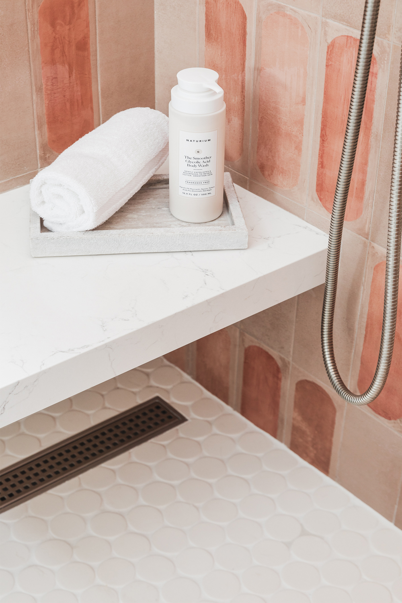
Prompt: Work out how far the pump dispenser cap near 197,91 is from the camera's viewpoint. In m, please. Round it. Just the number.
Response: 1.2

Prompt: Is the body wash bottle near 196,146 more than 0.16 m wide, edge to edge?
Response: No

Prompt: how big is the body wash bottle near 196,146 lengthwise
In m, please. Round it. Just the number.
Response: 0.2

